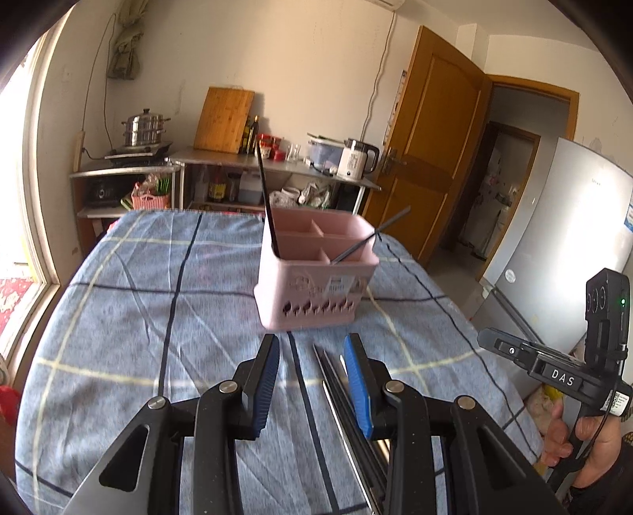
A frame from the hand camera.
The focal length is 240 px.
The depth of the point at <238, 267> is 41 cm.
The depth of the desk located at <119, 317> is 25 cm.
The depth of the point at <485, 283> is 240 cm.
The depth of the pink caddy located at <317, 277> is 30 cm.
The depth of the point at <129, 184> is 103 cm.
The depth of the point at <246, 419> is 7 cm.
